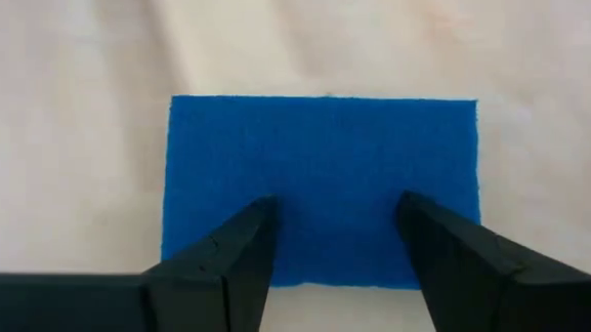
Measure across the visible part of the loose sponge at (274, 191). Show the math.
Actual size: about 9.6 cm
Endpoints: (165, 189), (478, 195)
Size in pixels = sqrt((478 - 165)^2 + (195 - 189)^2) = 313 px
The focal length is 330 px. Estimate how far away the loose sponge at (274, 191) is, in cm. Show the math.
Distance from the camera = focal length * actual size / size in pixels = 330 * 9.6 / 313 = 10.1 cm
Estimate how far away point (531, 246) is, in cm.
12.4
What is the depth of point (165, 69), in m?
0.122
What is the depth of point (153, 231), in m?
0.116
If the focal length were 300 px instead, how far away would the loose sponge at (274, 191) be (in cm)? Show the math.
Distance from the camera = focal length * actual size / size in pixels = 300 * 9.6 / 313 = 9.2 cm
